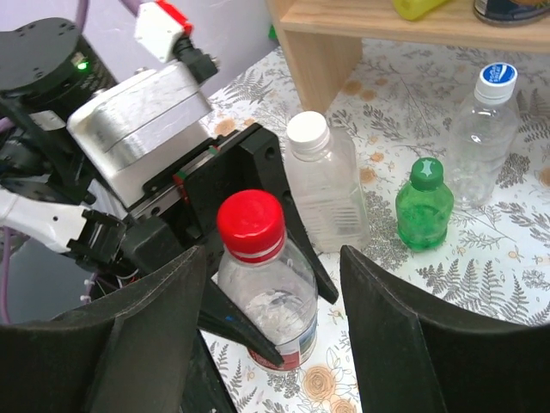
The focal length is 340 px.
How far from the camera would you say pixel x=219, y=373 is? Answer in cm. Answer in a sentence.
Pixel x=219, y=373 is at a depth of 46.6 cm.

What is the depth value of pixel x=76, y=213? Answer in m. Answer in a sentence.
In this image, the depth of pixel x=76, y=213 is roughly 0.468 m.

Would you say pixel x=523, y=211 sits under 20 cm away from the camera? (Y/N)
N.

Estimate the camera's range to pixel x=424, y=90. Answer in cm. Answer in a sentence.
The camera sees pixel x=424, y=90 at a depth of 58.5 cm.

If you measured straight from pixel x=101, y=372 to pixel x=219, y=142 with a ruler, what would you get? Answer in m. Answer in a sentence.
Pixel x=101, y=372 and pixel x=219, y=142 are 0.156 m apart.

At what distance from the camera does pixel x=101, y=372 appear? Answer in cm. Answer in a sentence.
From where the picture was taken, pixel x=101, y=372 is about 6.2 cm away.

